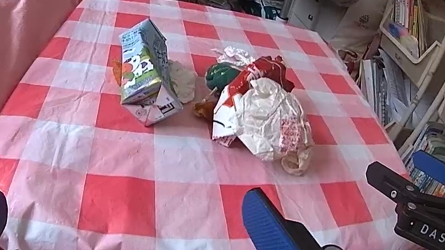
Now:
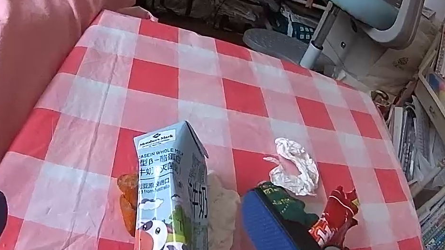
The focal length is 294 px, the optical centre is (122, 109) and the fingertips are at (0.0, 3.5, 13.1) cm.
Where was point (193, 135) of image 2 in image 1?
[154, 26]
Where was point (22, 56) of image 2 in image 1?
[41, 9]
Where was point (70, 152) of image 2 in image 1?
[78, 56]
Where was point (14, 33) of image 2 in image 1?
out of view
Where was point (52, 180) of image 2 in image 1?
[68, 69]
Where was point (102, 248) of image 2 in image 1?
[104, 97]
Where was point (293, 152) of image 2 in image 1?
[238, 54]
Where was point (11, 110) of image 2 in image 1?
[37, 37]
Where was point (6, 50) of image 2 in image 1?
[30, 6]
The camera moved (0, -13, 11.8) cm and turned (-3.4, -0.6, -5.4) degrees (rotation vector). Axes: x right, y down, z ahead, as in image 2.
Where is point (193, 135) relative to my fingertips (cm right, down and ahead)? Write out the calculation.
Same point in image 1: (154, 26)
Lens distortion: small
Corrected for the turn = (154, 26) rotated by (3.4, 0.6, 5.4) degrees = (166, 10)
Shift in y = 10 - 135 = -125 px
Pixels from centre = 10 - 109 = -99 px
Depth = (focal length * move down - pixels from centre * move ahead) / shift = (294 * (-13) - (-99) * 11.8) / (-125) = (-3822 - (-1168.2)) / (-125) = -2653.8 / (-125) = 21.2 cm
Right of the camera = (x - centre x) * depth / focal length = (193 - 122) * 21.2 / 294 = 5.1 cm
Down from the camera = (y - centre y) * depth / focal length = (135 - 109) * 21.2 / 294 = 1.9 cm
Offset = (right, down, depth) - fingertips = (5.1, 1.9, 21.2) - (0.0, 3.5, 13.1) = (5.1, -1.6, 8.1) cm
Would closing now pinch that exact spot? no
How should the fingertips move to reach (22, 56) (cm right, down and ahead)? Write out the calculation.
Same point in image 1: (41, 9)
Lens distortion: too large to triangulate
Depth by eye ≈ 28.3 cm
Right of the camera ≈ -10.2 cm
Down from the camera ≈ -5.4 cm
Offset = (right, down, depth) - fingertips = (-10.2, -5.4, 28.3) - (0.0, 3.5, 13.1) = (-10.2, -8.9, 15.2) cm
Would closing now pinch that exact spot? no
